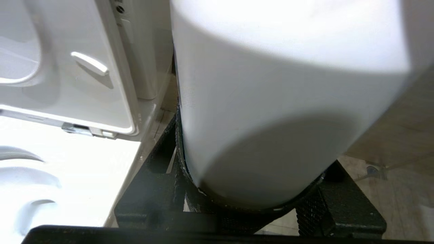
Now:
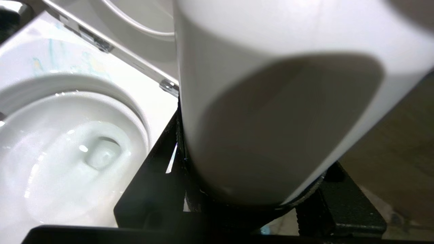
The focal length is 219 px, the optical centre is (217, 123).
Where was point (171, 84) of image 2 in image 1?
[72, 124]
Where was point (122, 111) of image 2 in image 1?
[40, 168]
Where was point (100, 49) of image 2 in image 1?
out of view
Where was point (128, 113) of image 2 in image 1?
[45, 167]
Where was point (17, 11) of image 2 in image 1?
out of view
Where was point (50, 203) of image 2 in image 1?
out of view
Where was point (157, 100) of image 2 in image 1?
[65, 144]
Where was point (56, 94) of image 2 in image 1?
out of view
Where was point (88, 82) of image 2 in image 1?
out of view
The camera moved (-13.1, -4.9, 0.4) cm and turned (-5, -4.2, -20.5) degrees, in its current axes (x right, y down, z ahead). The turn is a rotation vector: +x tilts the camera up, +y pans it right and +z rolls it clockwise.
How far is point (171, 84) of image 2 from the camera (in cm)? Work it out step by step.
In image 1: (72, 124)
Lens distortion: small
With the camera's turn undone = (72, 124) rotated by (5, 4.2, 20.5) degrees = (104, 59)
Shift in x = 104 - 171 = -67 px
Pixels from centre = 104 - 217 = -113 px
Depth = (focal length * move right - pixels from centre * move ahead) / shift = (219 * (-13.1) - (-113) * 0.4) / (-67) = (-2868.9 - (-45.2)) / (-67) = -2823.7 / (-67) = 42.1 cm
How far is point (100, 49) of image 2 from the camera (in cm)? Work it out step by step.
In image 1: out of view, so can't triangulate
Depth ≈ 42.7 cm
